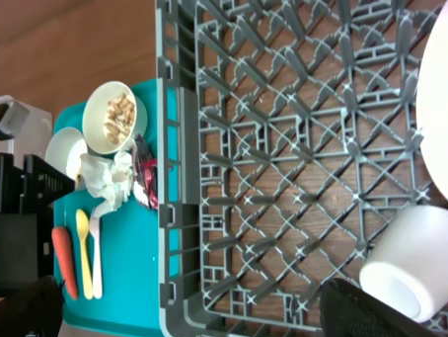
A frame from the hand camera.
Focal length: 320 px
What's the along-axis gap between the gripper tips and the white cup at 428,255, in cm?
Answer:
About 13.1 centimeters along the axis.
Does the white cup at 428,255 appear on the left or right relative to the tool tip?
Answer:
Right!
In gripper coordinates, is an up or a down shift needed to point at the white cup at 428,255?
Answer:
Move the gripper down.
